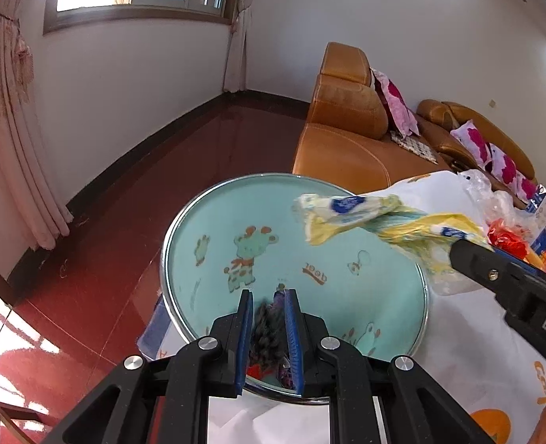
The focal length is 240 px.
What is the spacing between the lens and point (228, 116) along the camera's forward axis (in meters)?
2.085

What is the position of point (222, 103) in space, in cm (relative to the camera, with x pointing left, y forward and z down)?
(49.6, 222.2, -120.2)

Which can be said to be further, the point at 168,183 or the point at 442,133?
the point at 442,133

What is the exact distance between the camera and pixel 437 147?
5.165 ft

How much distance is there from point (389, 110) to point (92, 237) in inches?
68.13

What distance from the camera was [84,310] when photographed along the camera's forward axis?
608 mm

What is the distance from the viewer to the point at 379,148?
1.033 metres

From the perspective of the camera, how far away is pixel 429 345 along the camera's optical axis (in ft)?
0.466

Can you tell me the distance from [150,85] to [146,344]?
139.9 centimetres

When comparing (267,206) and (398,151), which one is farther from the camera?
(398,151)

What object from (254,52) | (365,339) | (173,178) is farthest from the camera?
(254,52)

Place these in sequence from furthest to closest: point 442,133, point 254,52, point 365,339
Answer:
point 254,52, point 442,133, point 365,339

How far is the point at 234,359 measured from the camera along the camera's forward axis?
0.232 feet

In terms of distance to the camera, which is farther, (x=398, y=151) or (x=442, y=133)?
(x=442, y=133)

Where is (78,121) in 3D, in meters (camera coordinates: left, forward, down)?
(0.822, 0.726, -0.446)

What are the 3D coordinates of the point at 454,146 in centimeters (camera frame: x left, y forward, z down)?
(-150.1, 153.4, -65.0)

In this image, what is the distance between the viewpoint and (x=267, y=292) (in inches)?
14.24

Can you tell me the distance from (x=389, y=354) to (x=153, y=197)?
1181 mm

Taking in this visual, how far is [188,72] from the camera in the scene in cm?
147.5

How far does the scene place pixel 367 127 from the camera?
110.7cm

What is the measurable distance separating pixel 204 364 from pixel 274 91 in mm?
2740

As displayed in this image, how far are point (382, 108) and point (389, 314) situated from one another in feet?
4.117

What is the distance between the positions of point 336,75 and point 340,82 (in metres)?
0.100
